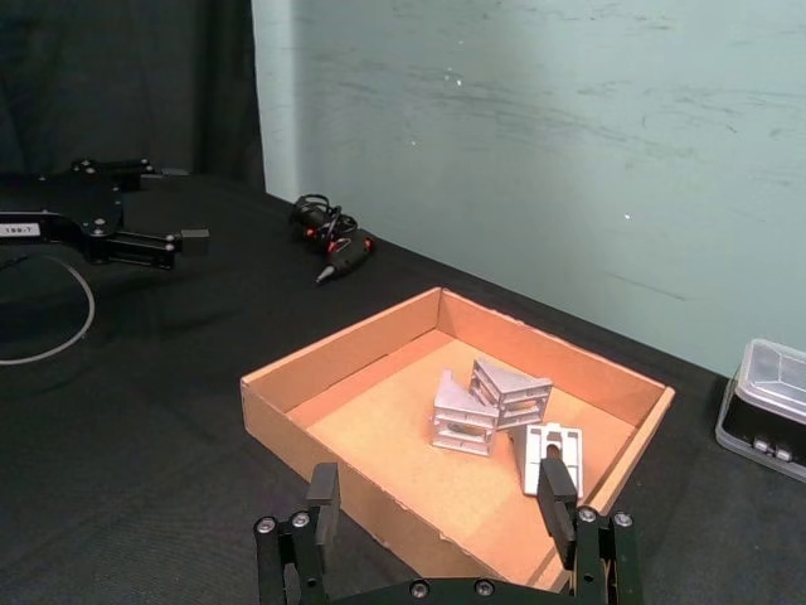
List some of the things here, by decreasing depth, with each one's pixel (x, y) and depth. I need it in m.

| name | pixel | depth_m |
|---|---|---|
| orange cardboard box | [359, 397] | 0.352 |
| white plastic bracket | [519, 398] | 0.323 |
| clear plastic container | [762, 419] | 0.321 |
| white plastic bracket | [461, 421] | 0.298 |
| white plastic bracket | [532, 444] | 0.292 |

